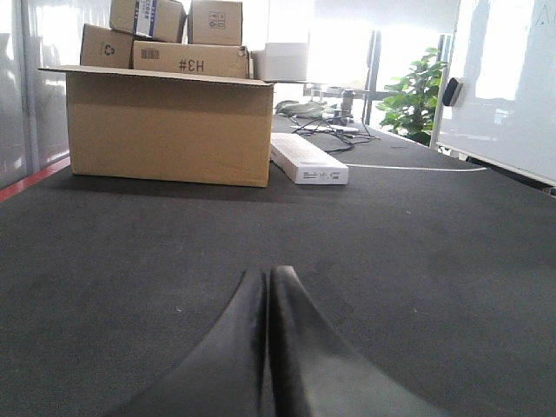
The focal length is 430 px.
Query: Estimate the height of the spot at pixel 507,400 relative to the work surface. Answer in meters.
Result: It's 0.00 m up.
